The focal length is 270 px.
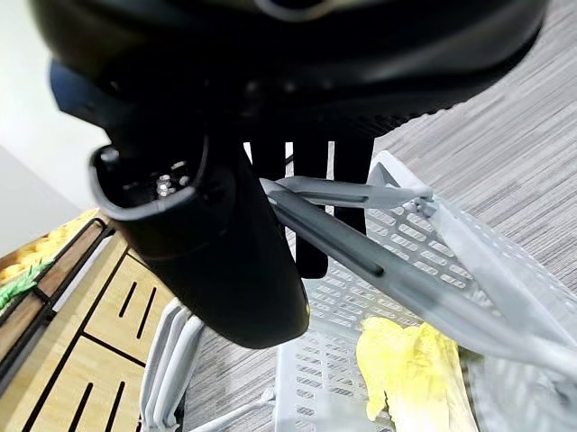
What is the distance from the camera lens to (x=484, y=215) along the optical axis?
81.3cm

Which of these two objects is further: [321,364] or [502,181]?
[502,181]

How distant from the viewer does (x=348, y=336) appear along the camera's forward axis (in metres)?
0.318

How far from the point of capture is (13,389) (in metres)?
0.571

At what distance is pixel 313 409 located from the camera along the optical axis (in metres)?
0.266

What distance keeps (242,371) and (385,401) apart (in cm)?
77.2

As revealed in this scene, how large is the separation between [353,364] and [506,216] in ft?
2.416

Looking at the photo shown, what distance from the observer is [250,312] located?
71mm

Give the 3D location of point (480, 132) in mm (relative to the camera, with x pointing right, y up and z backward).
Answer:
(762, 358, -1076)

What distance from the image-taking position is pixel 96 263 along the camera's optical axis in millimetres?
991

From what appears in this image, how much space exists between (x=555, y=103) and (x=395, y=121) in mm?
1335

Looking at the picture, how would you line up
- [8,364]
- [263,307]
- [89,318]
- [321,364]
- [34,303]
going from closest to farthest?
[263,307] → [321,364] → [8,364] → [34,303] → [89,318]

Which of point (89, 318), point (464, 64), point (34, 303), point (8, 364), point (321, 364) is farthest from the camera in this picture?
point (89, 318)

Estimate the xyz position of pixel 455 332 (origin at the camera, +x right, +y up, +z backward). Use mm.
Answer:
(51, -33, -82)

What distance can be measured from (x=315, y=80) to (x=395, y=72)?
0.014 meters

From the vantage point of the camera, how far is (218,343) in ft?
3.606

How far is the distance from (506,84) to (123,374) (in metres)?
1.853

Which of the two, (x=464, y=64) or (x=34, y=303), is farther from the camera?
(x=34, y=303)

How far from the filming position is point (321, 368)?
0.967ft

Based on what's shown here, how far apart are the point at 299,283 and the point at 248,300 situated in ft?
0.060

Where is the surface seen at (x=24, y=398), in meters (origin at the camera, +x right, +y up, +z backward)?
(-0.582, -0.389, -0.589)

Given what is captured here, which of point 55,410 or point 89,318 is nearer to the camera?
point 55,410

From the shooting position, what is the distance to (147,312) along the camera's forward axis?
1051 mm
